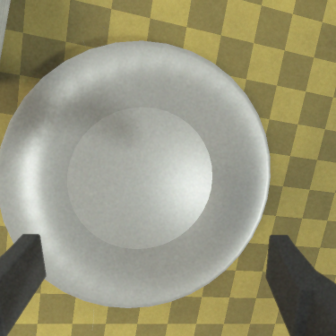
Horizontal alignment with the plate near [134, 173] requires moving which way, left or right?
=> Left
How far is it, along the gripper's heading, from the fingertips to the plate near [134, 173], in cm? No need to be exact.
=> Approx. 10 cm
